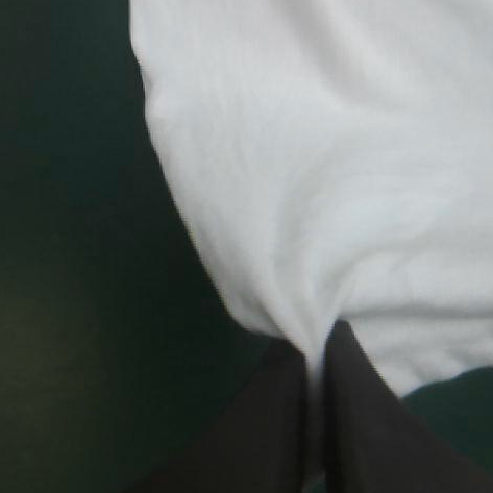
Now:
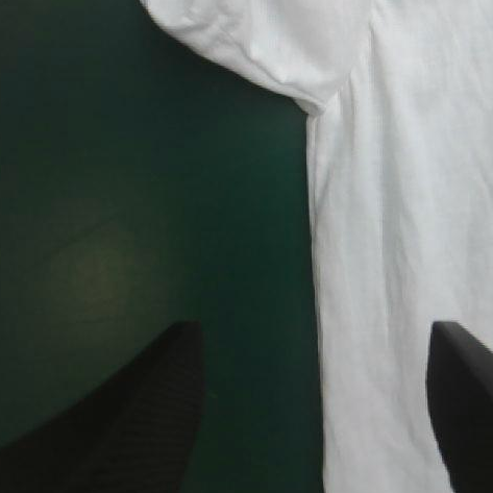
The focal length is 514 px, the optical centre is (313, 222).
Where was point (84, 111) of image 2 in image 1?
out of view
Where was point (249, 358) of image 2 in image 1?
[90, 196]
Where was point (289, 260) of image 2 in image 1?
[116, 100]
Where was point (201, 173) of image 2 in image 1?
[24, 26]
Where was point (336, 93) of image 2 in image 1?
out of view
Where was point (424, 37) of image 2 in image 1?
out of view
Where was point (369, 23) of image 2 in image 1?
out of view
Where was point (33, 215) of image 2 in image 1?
out of view
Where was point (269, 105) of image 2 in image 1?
out of view
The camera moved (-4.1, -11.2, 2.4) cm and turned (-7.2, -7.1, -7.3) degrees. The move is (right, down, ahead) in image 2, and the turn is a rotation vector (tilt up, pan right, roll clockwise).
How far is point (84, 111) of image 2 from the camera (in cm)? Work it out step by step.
Match in image 1: out of view, so can't triangulate
Estimated depth ~ 20.8 cm
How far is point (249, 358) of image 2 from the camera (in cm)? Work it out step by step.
Match in image 1: (90, 196)
Lens distortion: small
Without the rotation = (90, 196) rotated by (7.2, 7.1, 7.3) degrees = (168, 110)
Parallax in y = 110 - 358 = -248 px
Pixels from centre = 110 - 222 = -112 px
Depth = (focal length * move down - pixels from centre * move ahead) / parallax = (514 * (-11.2) - (-112) * 2.4) / (-248) = (-5756.8 - (-268.8)) / (-248) = -5488 / (-248) = 22.1 cm
